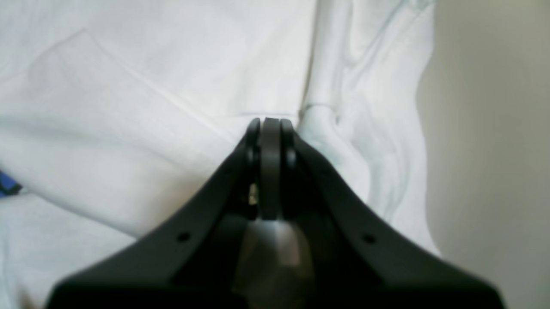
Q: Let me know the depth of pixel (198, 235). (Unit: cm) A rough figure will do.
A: 6
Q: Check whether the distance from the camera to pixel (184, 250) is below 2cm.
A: No
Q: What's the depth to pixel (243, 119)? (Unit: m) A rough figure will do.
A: 0.13
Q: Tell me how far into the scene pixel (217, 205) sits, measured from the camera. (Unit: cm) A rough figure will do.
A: 7
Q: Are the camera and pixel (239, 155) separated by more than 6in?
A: No
